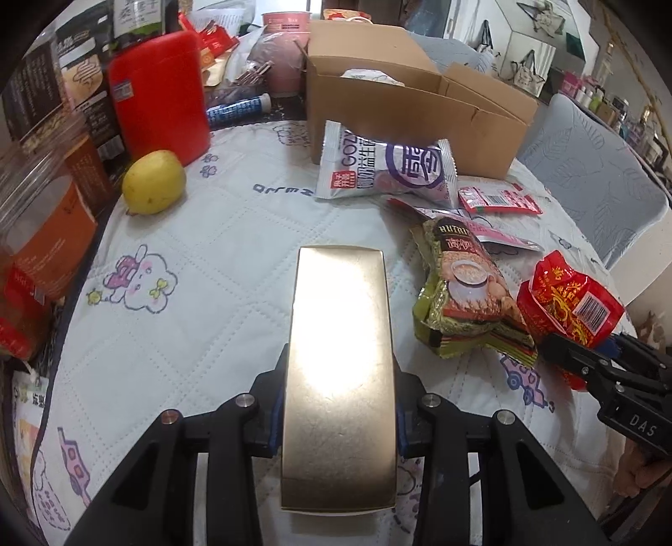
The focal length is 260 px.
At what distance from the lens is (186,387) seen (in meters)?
0.11

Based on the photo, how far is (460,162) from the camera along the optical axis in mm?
223

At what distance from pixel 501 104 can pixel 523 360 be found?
0.31 metres

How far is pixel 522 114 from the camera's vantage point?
188 mm

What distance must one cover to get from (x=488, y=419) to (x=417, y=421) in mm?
26

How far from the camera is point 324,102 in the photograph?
169 mm

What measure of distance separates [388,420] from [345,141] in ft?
0.61

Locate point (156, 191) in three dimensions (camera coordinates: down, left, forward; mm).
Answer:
(-71, 137, 154)

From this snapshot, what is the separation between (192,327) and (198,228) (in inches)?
3.18

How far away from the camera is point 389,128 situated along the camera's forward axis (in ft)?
0.62

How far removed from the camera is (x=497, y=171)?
235 millimetres

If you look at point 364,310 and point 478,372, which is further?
point 478,372

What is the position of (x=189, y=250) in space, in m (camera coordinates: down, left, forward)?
(-0.023, 0.101, 0.157)

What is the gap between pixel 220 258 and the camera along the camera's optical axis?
15.6 centimetres

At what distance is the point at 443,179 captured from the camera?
7.27 inches

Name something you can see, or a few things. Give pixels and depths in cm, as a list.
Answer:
- gold box [340,356]: 8.1 cm

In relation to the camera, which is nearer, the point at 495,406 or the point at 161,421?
the point at 161,421

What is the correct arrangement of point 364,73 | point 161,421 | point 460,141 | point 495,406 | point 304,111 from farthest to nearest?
point 304,111 > point 364,73 > point 460,141 > point 495,406 > point 161,421
